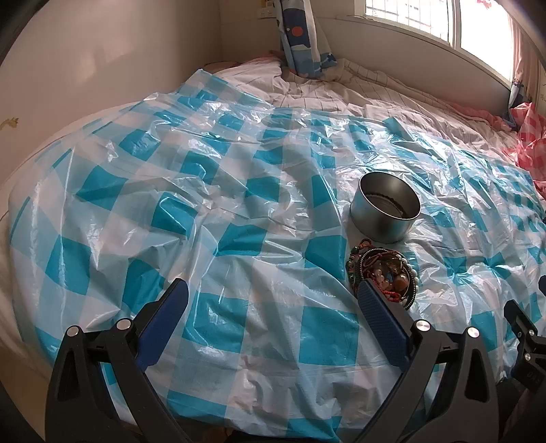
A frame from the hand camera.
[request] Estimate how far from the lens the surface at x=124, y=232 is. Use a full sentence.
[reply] In camera coordinates, the surface at x=124, y=232 has a depth of 7.7 in.
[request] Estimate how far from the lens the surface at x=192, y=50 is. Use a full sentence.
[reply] In camera coordinates, the surface at x=192, y=50 has a depth of 27.1 in.
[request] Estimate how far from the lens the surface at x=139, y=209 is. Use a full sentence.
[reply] In camera coordinates, the surface at x=139, y=209 has a depth of 8.6 in.
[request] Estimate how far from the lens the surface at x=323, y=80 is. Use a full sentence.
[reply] In camera coordinates, the surface at x=323, y=80 has a depth of 32.9 in.
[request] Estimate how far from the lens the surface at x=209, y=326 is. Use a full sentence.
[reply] In camera coordinates, the surface at x=209, y=326 has a depth of 6.8 in.
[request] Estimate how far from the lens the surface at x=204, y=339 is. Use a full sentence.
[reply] In camera coordinates, the surface at x=204, y=339 has a depth of 6.4 in.
